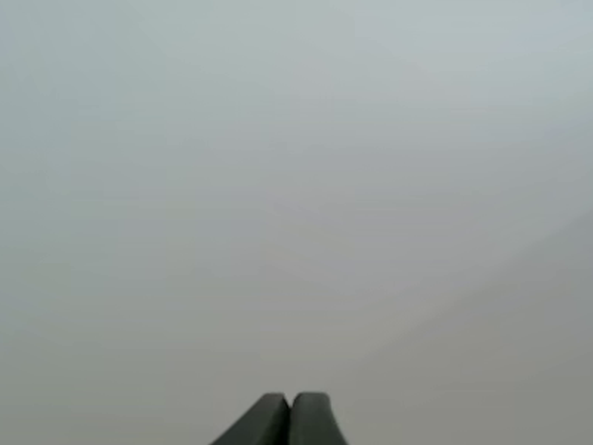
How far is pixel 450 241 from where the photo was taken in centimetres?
46.6

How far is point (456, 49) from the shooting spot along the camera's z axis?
469 millimetres

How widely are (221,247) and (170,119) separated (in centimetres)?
11.4

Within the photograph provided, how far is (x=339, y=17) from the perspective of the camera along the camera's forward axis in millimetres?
479

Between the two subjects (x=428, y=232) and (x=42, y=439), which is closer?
(x=428, y=232)

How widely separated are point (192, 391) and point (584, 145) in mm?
387

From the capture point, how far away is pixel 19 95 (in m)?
0.507

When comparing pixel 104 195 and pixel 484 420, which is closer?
pixel 484 420

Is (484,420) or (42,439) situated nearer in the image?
(484,420)

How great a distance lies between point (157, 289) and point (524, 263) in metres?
0.307

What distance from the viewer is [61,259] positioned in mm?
500

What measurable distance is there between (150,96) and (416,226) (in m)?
0.245

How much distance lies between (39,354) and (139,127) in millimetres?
209

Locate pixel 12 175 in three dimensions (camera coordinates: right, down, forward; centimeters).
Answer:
(-23.5, -3.8, 50.6)

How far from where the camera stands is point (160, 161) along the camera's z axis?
1.617 ft

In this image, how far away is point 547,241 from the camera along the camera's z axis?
0.458m

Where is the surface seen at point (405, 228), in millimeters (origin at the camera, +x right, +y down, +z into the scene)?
(91, 5, 470)

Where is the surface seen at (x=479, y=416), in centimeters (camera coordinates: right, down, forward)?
(15.4, 16.3, 45.9)

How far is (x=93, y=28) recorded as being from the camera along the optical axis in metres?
0.502

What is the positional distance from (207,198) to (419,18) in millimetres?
228

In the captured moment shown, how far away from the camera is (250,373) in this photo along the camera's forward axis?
48.1 cm
